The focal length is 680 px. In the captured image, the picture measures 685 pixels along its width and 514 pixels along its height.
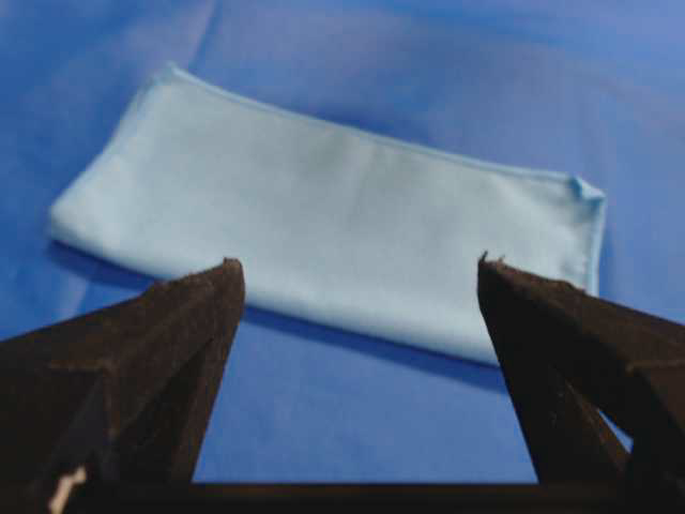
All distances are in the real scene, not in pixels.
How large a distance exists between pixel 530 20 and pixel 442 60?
9.6 centimetres

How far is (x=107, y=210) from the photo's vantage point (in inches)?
15.46

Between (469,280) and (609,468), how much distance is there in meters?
0.258

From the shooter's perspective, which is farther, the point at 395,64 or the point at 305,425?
the point at 395,64

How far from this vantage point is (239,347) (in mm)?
351

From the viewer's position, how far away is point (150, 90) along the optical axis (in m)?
0.455

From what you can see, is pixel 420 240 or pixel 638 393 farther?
pixel 420 240

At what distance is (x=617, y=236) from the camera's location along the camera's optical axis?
1.369 ft

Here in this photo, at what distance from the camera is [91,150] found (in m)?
0.423

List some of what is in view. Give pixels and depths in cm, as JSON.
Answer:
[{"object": "long pale strip", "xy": [331, 213], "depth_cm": 39.4}]

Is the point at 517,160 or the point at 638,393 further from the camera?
the point at 517,160

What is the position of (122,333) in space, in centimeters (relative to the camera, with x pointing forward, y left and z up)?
(9.5, 2.9, -1.1)

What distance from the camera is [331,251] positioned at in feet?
1.234

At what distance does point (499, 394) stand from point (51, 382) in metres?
0.299

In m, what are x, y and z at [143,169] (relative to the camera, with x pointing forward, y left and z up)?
(0.415, 0.114, 0.051)

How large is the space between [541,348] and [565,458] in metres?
0.022

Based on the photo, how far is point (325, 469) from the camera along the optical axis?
1.043ft

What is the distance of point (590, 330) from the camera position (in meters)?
0.098
